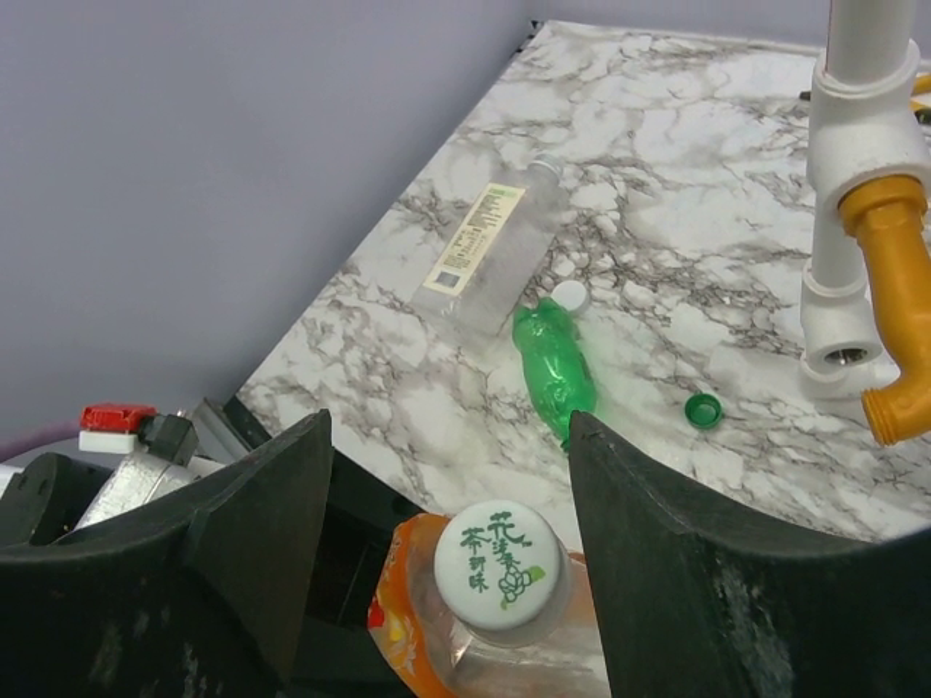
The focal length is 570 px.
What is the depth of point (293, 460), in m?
0.117
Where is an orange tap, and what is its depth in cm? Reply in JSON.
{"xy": [883, 211], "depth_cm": 21.0}
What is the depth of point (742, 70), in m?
0.652
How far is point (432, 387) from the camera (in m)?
0.635
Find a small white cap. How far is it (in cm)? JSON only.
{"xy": [570, 294], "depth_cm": 60.4}
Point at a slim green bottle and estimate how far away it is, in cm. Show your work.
Position in the image: (557, 374)
Edges: (526, 383), (585, 362)
Span in pixels = √((585 − 526)² + (383 − 362)²) = 63 px
Physical span ≈ 5.7 cm
Depth = focal length × physical span ÷ span in pixels = 570 × 5.7 ÷ 63 = 51.6 cm
